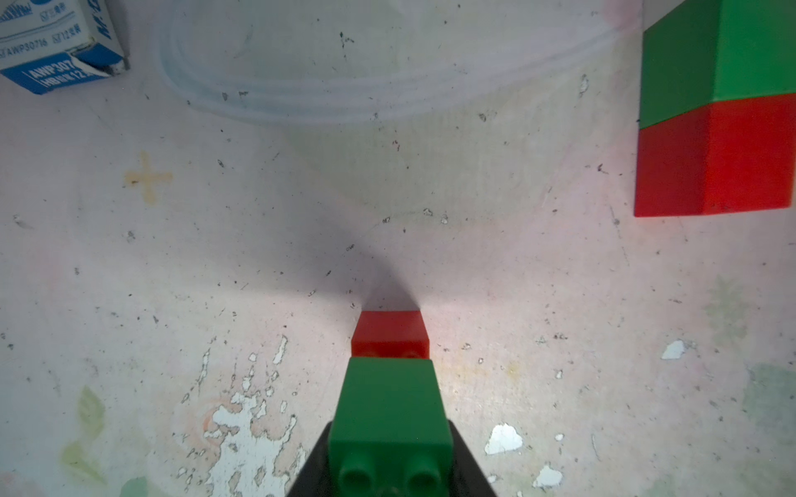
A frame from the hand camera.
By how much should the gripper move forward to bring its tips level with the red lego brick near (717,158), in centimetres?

about 4.8 centimetres

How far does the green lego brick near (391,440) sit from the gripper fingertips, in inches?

about 1.2 inches

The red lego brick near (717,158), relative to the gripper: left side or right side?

right

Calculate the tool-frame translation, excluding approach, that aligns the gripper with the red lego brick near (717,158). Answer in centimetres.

12.3 centimetres right; 7.5 centimetres up

